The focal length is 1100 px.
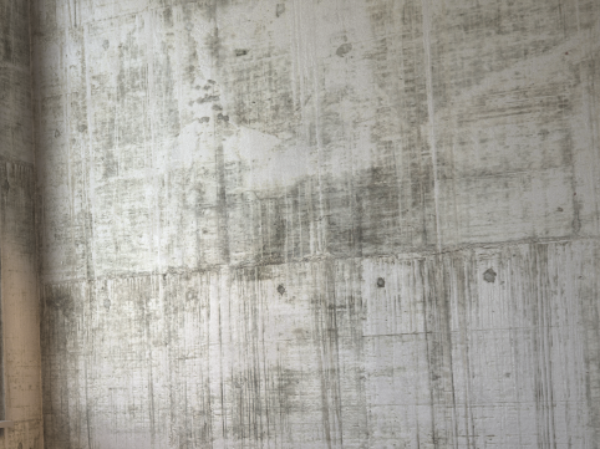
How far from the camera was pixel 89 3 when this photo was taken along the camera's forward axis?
7.19 m

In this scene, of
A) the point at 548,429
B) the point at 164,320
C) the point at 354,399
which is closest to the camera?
the point at 548,429

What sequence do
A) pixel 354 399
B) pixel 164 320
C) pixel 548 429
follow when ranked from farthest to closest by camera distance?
pixel 164 320
pixel 354 399
pixel 548 429

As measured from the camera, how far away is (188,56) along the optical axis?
22.6ft

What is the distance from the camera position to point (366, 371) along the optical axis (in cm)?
627

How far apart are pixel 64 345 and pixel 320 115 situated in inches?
86.6

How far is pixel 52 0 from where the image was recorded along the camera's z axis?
7.29 m

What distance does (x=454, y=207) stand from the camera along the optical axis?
620 cm

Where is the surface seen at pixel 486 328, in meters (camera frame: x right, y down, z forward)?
(0.99, 0.57, 6.06)

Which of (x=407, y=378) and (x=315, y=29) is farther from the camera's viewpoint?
(x=315, y=29)

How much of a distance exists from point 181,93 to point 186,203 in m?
0.68

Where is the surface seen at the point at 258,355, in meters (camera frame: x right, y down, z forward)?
(-0.24, 0.77, 6.51)

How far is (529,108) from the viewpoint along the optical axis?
612cm

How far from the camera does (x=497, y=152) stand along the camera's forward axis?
6.15m

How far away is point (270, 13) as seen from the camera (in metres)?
6.72

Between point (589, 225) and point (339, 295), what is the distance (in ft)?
4.56

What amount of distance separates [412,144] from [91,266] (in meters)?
2.17

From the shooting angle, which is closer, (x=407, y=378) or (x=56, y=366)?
(x=407, y=378)

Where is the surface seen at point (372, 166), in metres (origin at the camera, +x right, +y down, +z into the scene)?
(0.40, -0.32, 6.39)

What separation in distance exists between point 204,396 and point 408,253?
4.92 feet

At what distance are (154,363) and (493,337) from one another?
81.2 inches

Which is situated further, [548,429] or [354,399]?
[354,399]

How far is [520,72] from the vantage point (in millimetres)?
6157
